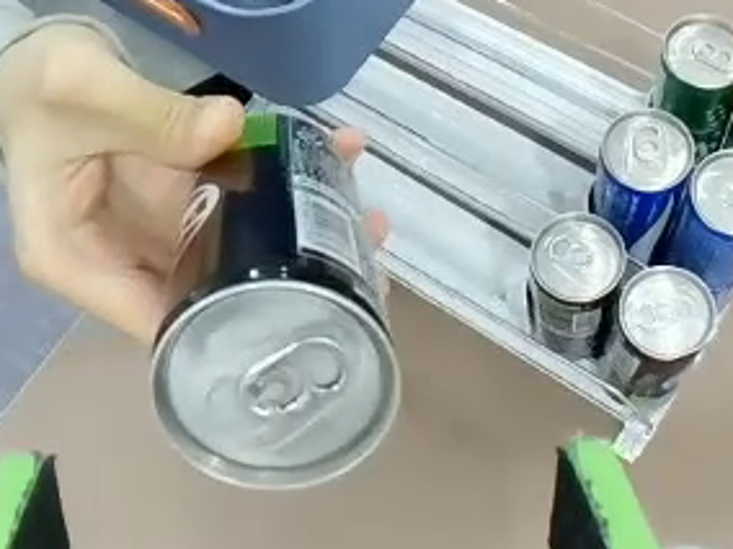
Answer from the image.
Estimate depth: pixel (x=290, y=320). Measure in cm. About 19.7 centimetres
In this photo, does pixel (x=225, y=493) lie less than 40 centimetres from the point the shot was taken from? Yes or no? No
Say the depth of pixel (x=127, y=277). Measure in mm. About 289 millimetres
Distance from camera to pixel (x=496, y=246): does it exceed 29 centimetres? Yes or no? Yes
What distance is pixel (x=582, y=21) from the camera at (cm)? About 68.7 centimetres
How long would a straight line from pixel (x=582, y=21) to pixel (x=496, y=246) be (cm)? About 20.0 centimetres
